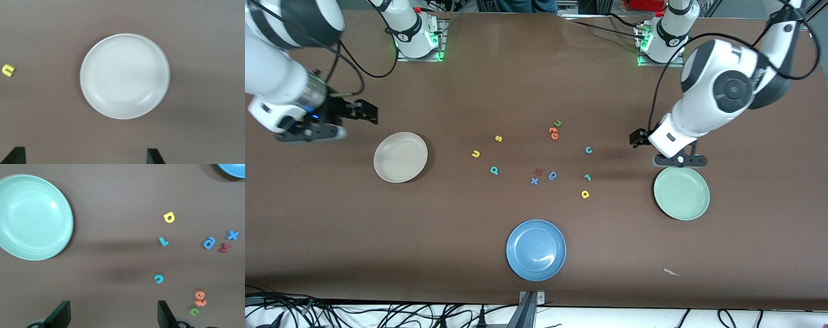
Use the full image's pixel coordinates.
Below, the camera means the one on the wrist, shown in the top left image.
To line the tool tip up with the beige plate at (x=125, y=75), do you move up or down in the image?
up
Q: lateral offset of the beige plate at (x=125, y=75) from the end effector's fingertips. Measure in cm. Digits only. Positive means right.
6.9
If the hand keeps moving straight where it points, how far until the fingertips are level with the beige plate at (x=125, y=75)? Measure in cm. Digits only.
32.0
